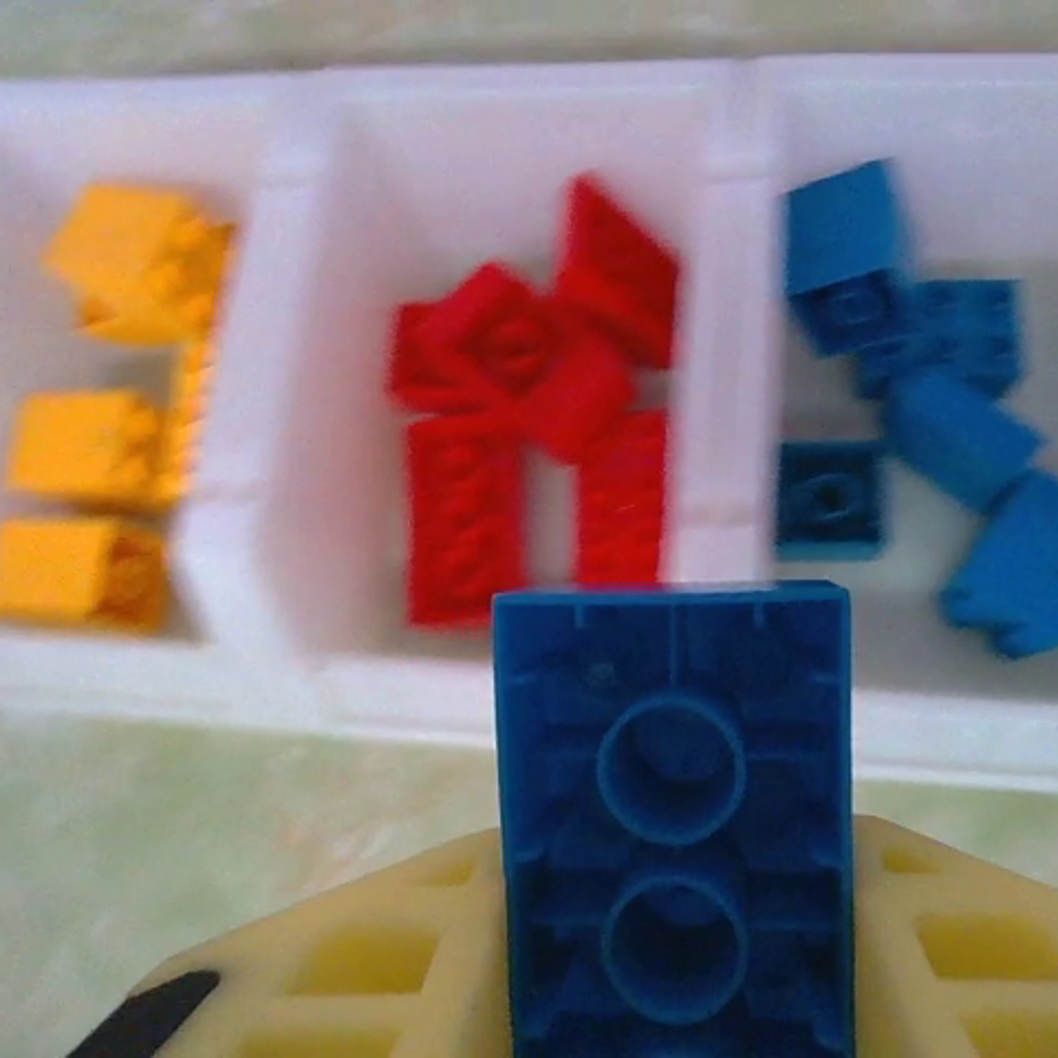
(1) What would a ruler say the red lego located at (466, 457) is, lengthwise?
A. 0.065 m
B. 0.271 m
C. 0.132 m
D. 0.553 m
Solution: A
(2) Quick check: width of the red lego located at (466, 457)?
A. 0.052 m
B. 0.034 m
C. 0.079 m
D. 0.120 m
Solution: B
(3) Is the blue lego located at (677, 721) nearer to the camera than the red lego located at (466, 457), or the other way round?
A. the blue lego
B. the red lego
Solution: A
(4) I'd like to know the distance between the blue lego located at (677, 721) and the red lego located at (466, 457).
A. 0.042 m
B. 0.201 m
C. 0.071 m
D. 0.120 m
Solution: B
